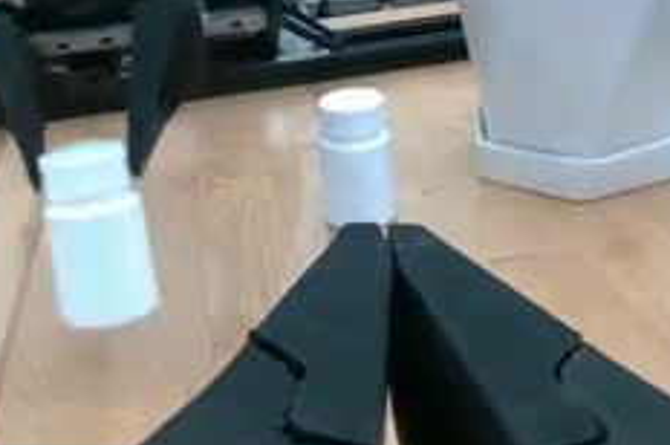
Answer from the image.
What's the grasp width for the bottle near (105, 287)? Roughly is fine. About 0.04m
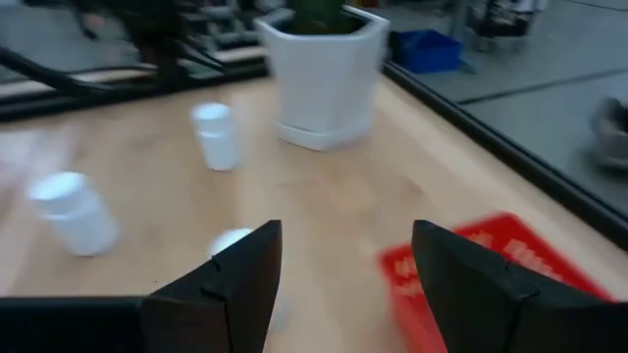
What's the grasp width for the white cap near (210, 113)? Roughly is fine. About 0.04m
